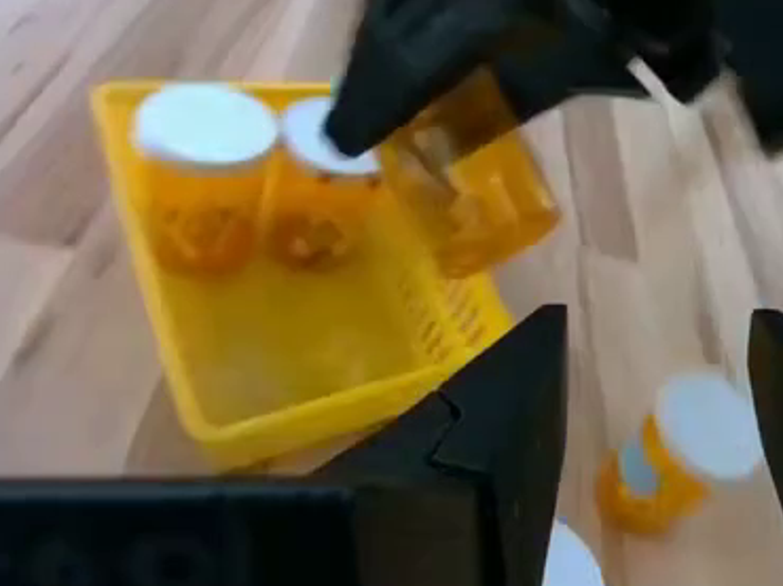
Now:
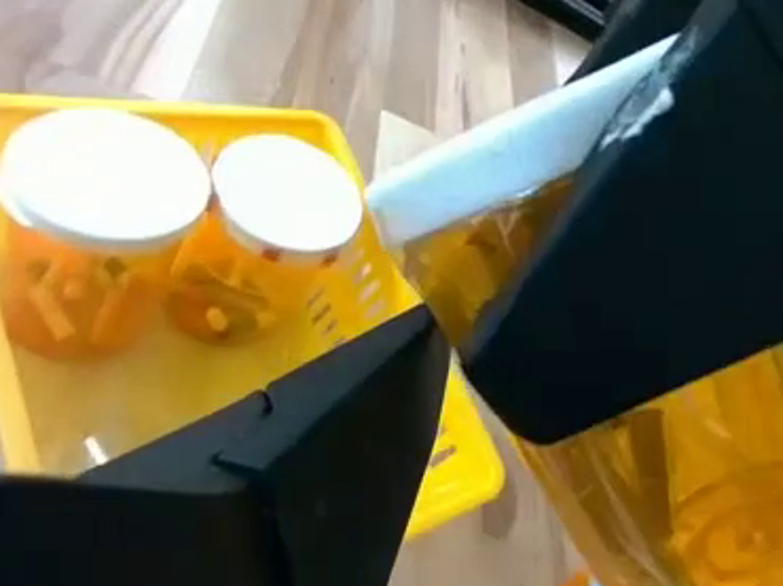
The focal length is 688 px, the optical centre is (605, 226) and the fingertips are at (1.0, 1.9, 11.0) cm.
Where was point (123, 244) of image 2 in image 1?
[217, 170]
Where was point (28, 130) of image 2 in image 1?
[151, 99]
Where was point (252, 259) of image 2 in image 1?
[312, 185]
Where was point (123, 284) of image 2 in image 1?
[232, 224]
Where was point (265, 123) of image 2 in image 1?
[324, 89]
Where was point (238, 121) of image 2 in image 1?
[303, 88]
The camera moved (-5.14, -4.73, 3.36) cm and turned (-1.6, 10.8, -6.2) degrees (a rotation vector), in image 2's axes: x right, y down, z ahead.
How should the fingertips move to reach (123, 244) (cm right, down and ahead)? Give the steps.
Same point in image 1: (217, 170)
Lens distortion: small
With the camera's turn undone = (217, 170) rotated by (1.6, -10.8, 6.2) degrees = (33, 86)
Parallax in y = 86 − 244 = -158 px
Pixels from centre = 86 − 226 = -140 px
Depth = (focal length × move down − pixels from centre × move ahead) / parallax = (688 × (-4.73) − (-140) × 3.36) / (-158) = (-3254.24 − (-470.4)) / (-158) = -2783.84 / (-158) = 17.6 cm
Right of the camera ≈ -12.5 cm
Down from the camera ≈ 0.5 cm
Offset = (right, down, depth) − fingertips = (-12.5, 0.5, 17.6) − (1.0, 1.9, 11.0) = (-13.5, -1.4, 6.6) cm
Is that point where the fingertips would close? no
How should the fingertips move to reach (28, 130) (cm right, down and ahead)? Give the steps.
Same point in image 1: (151, 99)
Lens distortion: small
With the camera's turn undone = (151, 99) rotated by (1.6, -10.8, 6.2) degrees = (-47, -8)
Parallax in y = -8 − 130 = -138 px
Pixels from centre = -8 − 226 = -234 px
Depth = (focal length × move down − pixels from centre × move ahead) / parallax = (688 × (-4.73) − (-234) × 3.36) / (-138) = (-3254.24 − (-786.24)) / (-138) = -2468 / (-138) = 17.9 cm
Right of the camera ≈ -15.3 cm
Down from the camera ≈ -2.5 cm
Offset = (right, down, depth) − fingertips = (-15.3, -2.5, 17.9) − (1.0, 1.9, 11.0) = (-16.3, -4.4, 6.9) cm
Is that point where the fingertips would close? no
